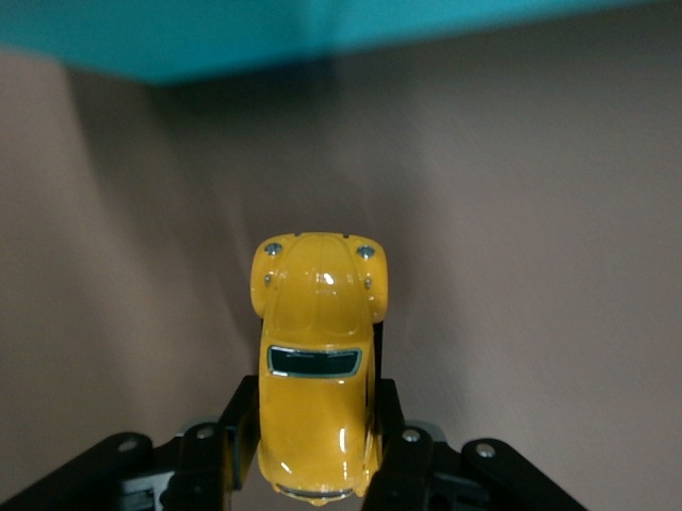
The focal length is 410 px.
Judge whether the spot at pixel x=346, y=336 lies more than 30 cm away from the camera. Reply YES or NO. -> NO
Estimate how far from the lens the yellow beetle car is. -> 12.8 cm
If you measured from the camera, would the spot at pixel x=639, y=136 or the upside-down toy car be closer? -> not visible
